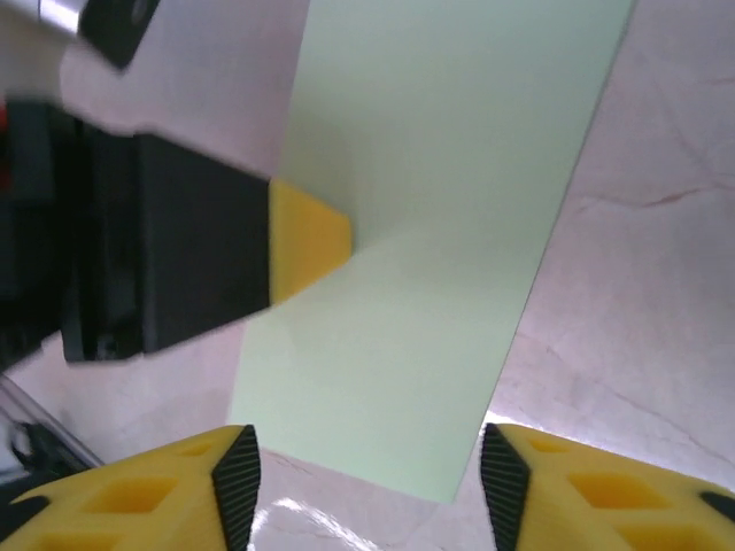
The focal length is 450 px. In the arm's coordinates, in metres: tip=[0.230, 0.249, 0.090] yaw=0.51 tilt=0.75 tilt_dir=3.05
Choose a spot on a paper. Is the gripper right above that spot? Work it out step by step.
Paper: pixel (442, 114)
Where the gripper would land: (510, 364)
Error right in the picture ≈ -0.025 m
Error up in the picture ≈ 0.089 m
Picture right, in the arm's axes = (cos(yaw), sin(yaw)) = (cos(0.51), sin(0.51)) = (0.873, 0.488)
Picture up, in the arm's axes = (-sin(yaw), cos(yaw)) = (-0.488, 0.873)
Move = error right × picture right + error up × picture up = -0.025 × (0.873, 0.488) + 0.089 × (-0.488, 0.873) = (-0.065, 0.065) m
New position = tip + move = (0.230, 0.249) + (-0.065, 0.065) = (0.165, 0.314) m
Distance to move = √((-0.065)² + 0.065²) = 0.092 m
Lined up (within 0.02 m)? 0.092 ≥ 0.02, so no
